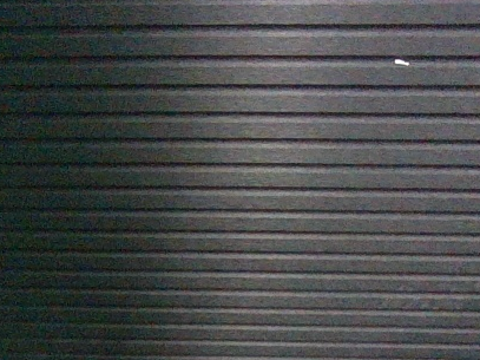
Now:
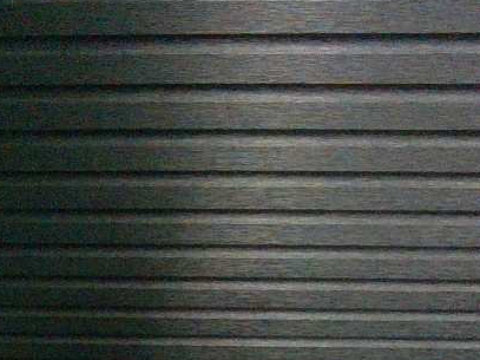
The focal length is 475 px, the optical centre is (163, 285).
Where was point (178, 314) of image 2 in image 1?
[182, 231]
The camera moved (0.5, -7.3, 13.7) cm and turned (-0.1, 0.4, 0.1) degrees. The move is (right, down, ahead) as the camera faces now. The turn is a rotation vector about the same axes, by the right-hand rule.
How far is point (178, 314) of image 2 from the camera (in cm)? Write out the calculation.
In image 1: (182, 231)
Lens distortion: small
Corrected for the turn = (182, 231) rotated by (0.1, -0.4, -0.1) degrees = (179, 230)
Disparity in y = 230 - 314 = -84 px
Pixels from centre = 230 - 285 = -55 px
Depth = (focal length * move down - pixels from centre * move ahead) / disparity = (475 * (-7.3) - (-55) * 13.7) / (-84) = (-3467.5 - (-753.5)) / (-84) = -2714 / (-84) = 32.3 cm
